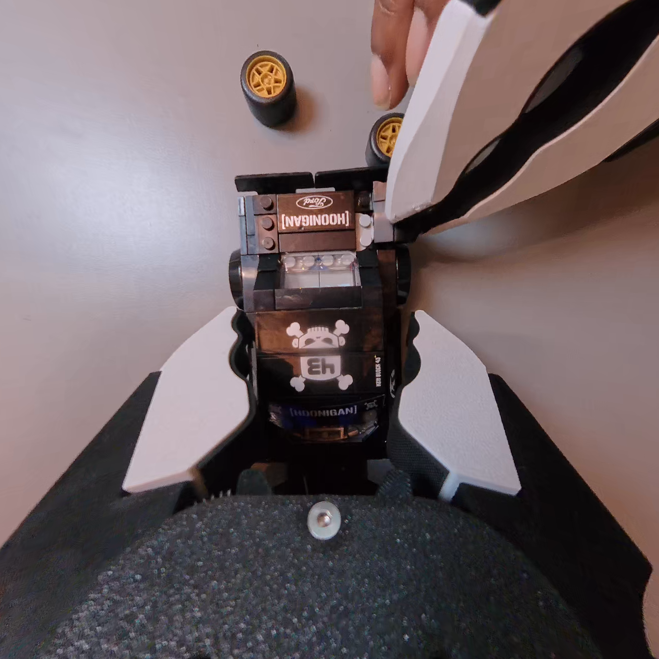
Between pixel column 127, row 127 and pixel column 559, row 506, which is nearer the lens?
Going with pixel column 559, row 506.

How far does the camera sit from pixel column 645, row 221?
Looks like 14.3 cm.

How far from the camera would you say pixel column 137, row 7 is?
Roughly 13.4 cm.

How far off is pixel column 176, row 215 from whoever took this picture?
14.0 cm from the camera.

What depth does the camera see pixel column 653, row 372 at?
14.7 cm or so.

